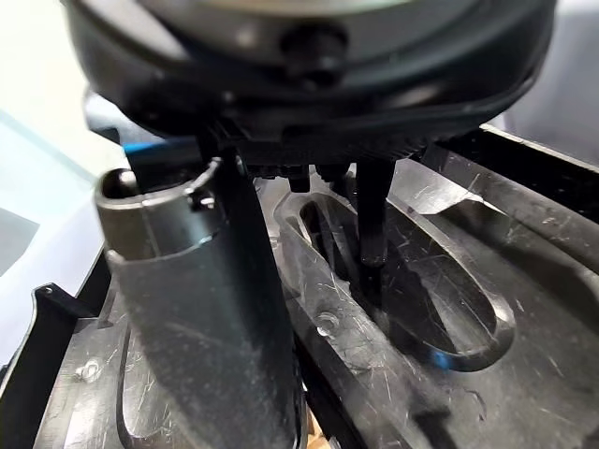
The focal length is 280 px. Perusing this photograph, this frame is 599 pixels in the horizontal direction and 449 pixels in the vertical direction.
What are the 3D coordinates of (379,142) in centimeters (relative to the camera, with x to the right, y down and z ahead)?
(1.9, -2.1, 6.5)

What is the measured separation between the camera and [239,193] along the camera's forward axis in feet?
0.19

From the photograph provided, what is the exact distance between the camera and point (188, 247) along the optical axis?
0.05 metres

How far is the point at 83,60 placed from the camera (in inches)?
2.00

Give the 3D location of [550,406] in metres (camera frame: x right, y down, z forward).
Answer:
(0.095, 0.065, 0.105)

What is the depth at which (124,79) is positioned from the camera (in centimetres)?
5.1

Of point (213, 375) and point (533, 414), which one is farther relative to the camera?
point (533, 414)

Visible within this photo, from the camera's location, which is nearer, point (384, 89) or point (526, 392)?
point (384, 89)

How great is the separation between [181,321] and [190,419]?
0.03 m

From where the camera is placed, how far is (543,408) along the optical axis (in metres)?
0.10

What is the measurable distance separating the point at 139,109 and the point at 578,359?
16.9cm

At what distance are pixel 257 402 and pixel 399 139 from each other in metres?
0.07

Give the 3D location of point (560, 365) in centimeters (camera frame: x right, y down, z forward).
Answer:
(10.4, 5.2, 11.0)

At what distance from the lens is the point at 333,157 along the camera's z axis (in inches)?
2.89

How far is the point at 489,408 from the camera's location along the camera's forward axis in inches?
4.26

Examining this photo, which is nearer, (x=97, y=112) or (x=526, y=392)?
(x=97, y=112)

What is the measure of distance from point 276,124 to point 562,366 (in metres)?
0.14

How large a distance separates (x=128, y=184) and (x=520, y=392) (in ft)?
0.49

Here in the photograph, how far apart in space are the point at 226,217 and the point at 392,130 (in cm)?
3.9

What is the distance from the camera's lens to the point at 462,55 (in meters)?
0.05

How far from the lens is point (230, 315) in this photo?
0.187 ft
